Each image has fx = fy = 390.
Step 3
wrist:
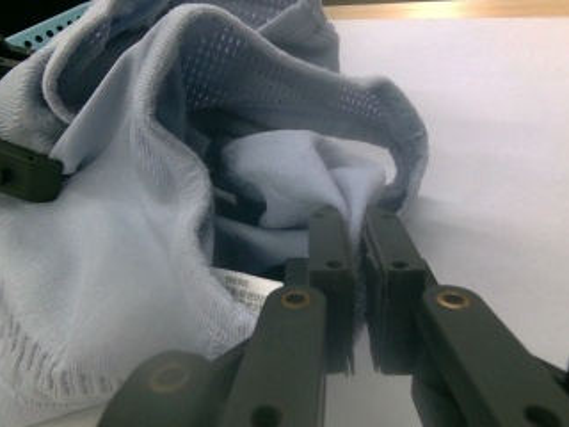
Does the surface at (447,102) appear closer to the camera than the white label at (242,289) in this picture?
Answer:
no
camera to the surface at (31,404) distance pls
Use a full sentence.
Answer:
Looking through the camera, the surface at (31,404) is about 148 mm away.
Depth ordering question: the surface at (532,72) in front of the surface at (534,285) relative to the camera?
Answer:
no
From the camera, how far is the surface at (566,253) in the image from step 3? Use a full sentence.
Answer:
From the lens, the surface at (566,253) in the image from step 3 is about 155 mm away.
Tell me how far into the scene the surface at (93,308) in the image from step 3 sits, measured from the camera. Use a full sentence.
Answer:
The surface at (93,308) in the image from step 3 lies at roughly 132 mm from the camera.
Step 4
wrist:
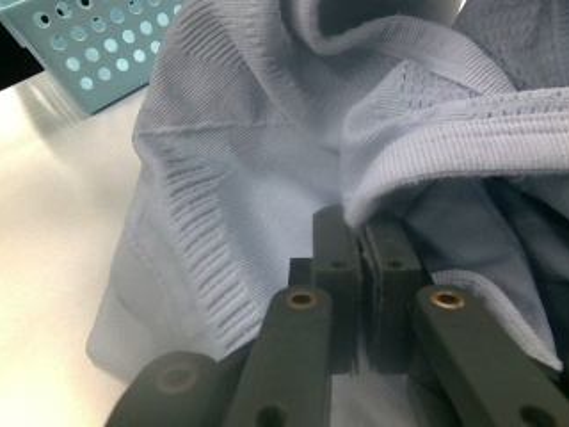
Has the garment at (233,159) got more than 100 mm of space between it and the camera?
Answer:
yes
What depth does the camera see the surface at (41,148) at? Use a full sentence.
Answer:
The depth of the surface at (41,148) is 301 mm.
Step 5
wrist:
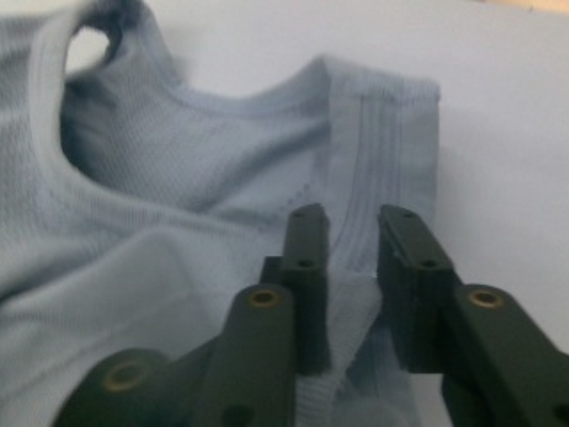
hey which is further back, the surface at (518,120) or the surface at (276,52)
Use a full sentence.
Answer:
Out of the surface at (518,120) and the surface at (276,52), the one further from the camera is the surface at (276,52).
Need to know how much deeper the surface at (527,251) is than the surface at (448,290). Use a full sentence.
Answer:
Seen from the camera, the surface at (527,251) lies further off than the surface at (448,290) by about 74 mm.
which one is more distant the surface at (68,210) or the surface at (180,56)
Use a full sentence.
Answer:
Of the surface at (68,210) and the surface at (180,56), the more remote from the camera is the surface at (180,56).
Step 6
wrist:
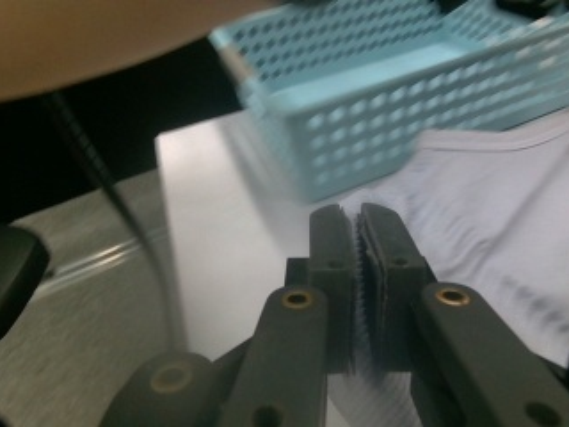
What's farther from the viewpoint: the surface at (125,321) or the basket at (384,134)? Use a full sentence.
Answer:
Of the surface at (125,321) and the basket at (384,134), the more remote from the camera is the surface at (125,321).
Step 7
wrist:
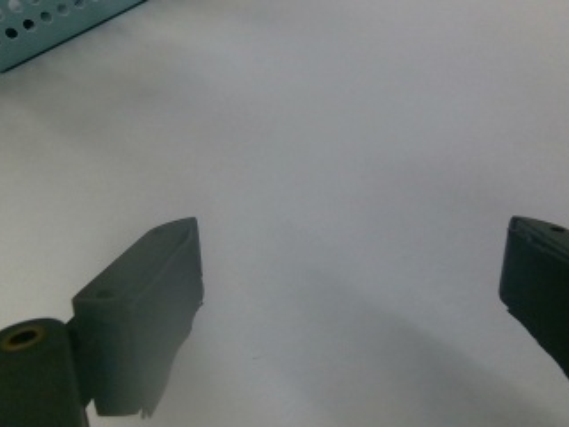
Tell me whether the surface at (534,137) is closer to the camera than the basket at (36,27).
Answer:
yes
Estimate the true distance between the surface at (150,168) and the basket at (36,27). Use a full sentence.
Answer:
The surface at (150,168) and the basket at (36,27) sit about 214 mm from each other.
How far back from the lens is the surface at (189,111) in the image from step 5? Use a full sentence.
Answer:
By my estimate, the surface at (189,111) in the image from step 5 is 210 mm from the camera.
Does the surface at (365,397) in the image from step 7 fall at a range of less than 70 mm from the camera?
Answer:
no
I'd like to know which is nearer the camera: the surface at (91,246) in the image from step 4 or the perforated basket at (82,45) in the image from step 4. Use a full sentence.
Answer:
Comparing the surface at (91,246) in the image from step 4 with the perforated basket at (82,45) in the image from step 4, the nearer to the camera is the surface at (91,246) in the image from step 4.
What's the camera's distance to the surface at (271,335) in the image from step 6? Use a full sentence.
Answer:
The distance from the camera to the surface at (271,335) in the image from step 6 is 63 mm.
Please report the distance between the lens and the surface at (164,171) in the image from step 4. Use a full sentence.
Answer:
Measured from the camera, the surface at (164,171) in the image from step 4 is 130 mm away.
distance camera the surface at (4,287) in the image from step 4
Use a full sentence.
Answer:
The depth of the surface at (4,287) in the image from step 4 is 207 mm.
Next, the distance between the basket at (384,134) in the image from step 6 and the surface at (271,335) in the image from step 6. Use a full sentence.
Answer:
distance from the basket at (384,134) in the image from step 6 to the surface at (271,335) in the image from step 6 is roughly 234 mm
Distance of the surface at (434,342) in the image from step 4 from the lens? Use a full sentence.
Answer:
By my estimate, the surface at (434,342) in the image from step 4 is 59 mm from the camera.
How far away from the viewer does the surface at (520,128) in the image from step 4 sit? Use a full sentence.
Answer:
The picture puts the surface at (520,128) in the image from step 4 at a depth of 70 mm.
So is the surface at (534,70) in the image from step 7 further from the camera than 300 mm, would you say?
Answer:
no
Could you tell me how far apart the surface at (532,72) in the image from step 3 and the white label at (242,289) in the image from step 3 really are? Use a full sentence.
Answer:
The vector from the surface at (532,72) in the image from step 3 to the white label at (242,289) in the image from step 3 has a length of 259 mm.
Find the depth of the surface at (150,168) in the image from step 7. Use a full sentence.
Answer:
The depth of the surface at (150,168) in the image from step 7 is 225 mm.
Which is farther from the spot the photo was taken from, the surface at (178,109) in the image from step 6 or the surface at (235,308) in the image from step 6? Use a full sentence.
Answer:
Of the surface at (178,109) in the image from step 6 and the surface at (235,308) in the image from step 6, the one with the larger depth is the surface at (178,109) in the image from step 6.
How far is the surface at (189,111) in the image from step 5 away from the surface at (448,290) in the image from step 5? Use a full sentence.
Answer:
From the surface at (189,111) in the image from step 5 to the surface at (448,290) in the image from step 5 it is 174 mm.
